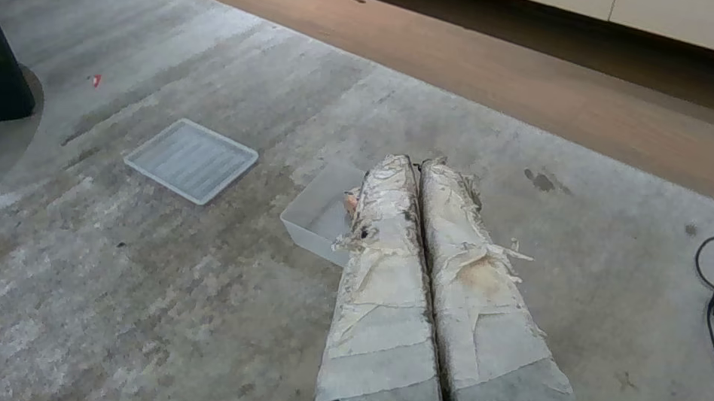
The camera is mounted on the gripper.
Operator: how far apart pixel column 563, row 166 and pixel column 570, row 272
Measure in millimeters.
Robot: 277
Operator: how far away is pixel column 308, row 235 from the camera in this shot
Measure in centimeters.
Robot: 86.6
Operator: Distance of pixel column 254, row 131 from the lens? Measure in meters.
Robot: 1.182
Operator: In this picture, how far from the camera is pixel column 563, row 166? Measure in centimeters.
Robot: 102.1
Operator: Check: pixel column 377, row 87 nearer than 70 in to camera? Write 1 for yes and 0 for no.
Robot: 1
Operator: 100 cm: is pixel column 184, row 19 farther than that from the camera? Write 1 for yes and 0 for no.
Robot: 1
